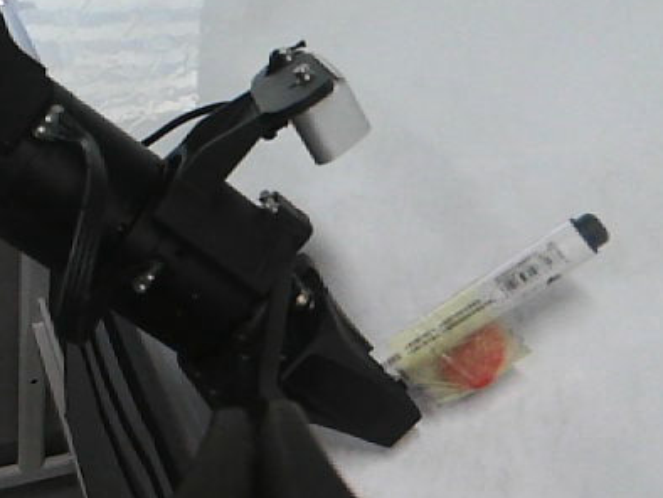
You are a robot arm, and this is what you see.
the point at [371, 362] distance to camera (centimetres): 32.9
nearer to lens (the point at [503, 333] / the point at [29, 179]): point at [29, 179]
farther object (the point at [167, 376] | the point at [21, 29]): point at [21, 29]
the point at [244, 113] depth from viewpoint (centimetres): 30.4
